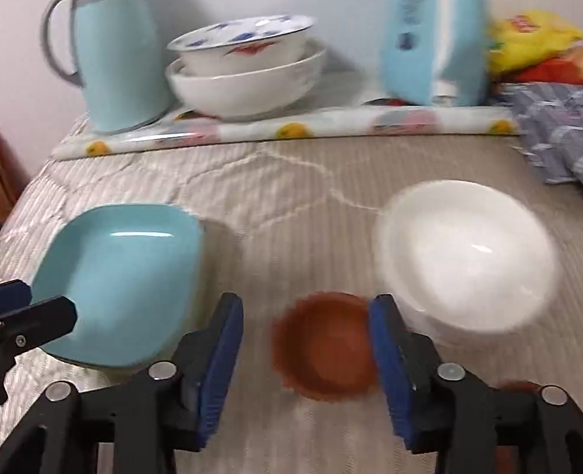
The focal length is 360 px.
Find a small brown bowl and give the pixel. x=326, y=351
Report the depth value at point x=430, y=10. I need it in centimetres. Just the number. 31.9
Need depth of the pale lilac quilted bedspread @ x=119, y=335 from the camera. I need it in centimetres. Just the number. No pale lilac quilted bedspread in this image.
